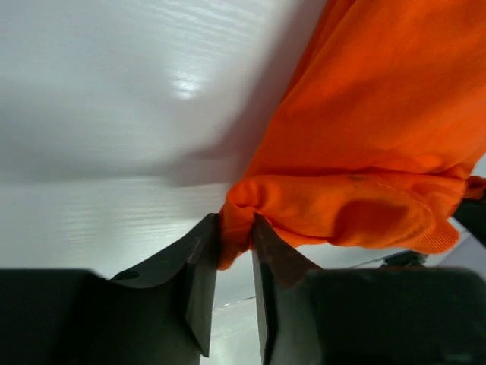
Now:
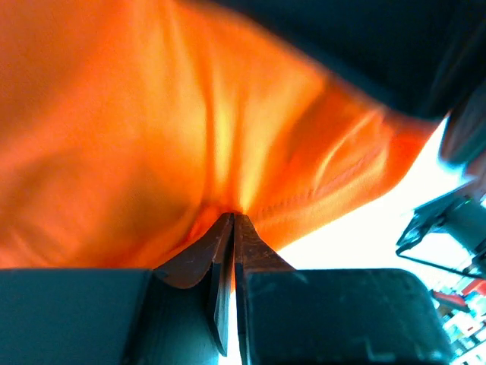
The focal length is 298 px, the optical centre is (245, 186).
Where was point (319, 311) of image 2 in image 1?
on the gripper
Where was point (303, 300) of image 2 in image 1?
on the gripper
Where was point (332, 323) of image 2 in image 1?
on the gripper
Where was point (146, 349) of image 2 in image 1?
on the gripper
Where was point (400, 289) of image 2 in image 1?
on the gripper
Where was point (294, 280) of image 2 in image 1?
on the gripper
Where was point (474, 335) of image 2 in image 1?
out of view
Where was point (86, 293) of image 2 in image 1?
on the gripper
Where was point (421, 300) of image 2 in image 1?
on the gripper
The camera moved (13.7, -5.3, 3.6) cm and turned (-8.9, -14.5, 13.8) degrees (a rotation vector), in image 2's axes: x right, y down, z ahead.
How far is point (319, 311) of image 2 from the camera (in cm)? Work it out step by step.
Match in image 1: it moves with the camera, so can't triangulate
Estimated depth ≈ 3.1 cm
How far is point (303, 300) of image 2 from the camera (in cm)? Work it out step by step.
Match in image 1: it moves with the camera, so can't triangulate
Estimated depth ≈ 3.2 cm
